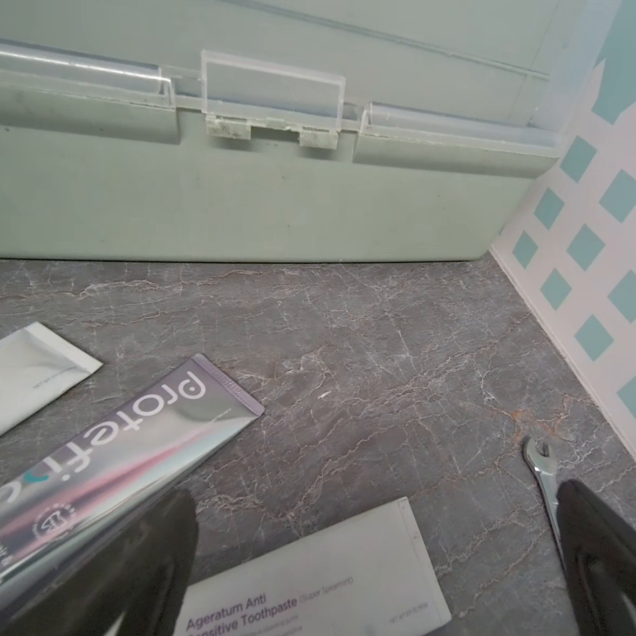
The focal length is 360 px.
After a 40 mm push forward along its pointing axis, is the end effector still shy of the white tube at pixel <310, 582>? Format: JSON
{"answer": false}

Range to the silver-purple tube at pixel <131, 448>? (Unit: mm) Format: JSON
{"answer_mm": 160}

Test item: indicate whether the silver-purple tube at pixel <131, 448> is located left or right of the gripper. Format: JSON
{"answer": "left"}

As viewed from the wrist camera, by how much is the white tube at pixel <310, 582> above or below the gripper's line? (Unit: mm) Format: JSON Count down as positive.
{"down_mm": 63}

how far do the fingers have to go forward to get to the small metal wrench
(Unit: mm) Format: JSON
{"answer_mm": 110}

